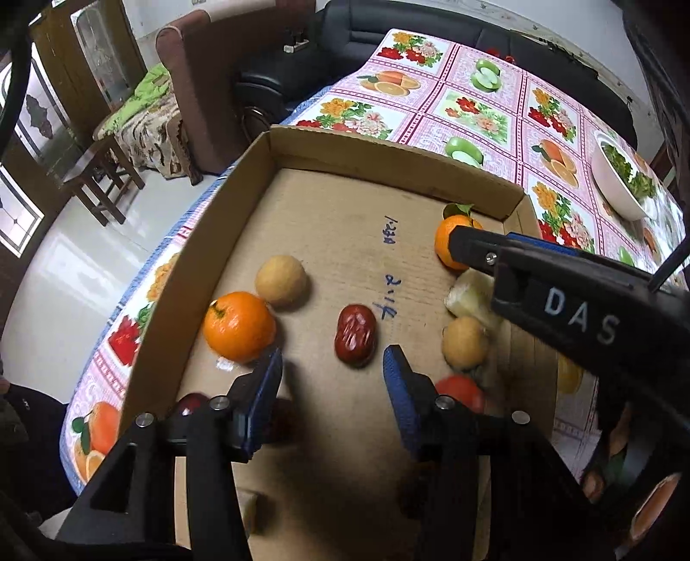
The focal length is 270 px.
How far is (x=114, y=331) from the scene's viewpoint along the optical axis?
5.73 inches

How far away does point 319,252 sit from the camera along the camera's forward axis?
0.164 meters

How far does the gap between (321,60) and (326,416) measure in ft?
4.719

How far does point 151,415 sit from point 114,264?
1602 mm

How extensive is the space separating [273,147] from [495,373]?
0.716 ft

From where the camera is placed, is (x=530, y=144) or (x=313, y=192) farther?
(x=530, y=144)

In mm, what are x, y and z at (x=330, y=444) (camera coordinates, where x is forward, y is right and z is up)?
(116, -1, -81)

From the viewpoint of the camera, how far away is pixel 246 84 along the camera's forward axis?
887 millimetres

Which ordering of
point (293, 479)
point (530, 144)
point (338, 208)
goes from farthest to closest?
point (530, 144)
point (338, 208)
point (293, 479)

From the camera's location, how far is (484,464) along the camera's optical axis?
10.5cm

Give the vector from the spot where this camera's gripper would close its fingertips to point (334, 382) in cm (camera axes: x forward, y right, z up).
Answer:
(0.0, 0.2, -1.6)

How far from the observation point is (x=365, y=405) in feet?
0.410

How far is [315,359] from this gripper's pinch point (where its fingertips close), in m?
0.011

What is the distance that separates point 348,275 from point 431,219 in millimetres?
75

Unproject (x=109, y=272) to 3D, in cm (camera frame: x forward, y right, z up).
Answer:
(111.5, -126.0, 5.7)

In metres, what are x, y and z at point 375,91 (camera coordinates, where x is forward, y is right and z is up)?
(0.259, 0.053, 0.233)

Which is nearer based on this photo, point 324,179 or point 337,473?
point 337,473

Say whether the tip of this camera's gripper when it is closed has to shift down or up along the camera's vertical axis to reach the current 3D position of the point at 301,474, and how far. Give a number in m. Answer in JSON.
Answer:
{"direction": "down", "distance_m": 0.062}

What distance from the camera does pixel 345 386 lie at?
0.425 ft

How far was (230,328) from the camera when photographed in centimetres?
11.4

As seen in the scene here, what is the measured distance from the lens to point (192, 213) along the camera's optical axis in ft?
0.626

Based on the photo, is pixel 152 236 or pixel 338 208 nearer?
pixel 338 208

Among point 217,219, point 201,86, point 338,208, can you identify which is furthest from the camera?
point 201,86

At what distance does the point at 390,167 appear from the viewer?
175 mm

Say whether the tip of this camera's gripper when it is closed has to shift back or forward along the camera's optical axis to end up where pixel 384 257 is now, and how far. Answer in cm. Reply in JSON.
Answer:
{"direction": "forward", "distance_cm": 3.1}

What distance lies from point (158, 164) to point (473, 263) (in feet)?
5.927

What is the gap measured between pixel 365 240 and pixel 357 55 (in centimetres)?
134.0
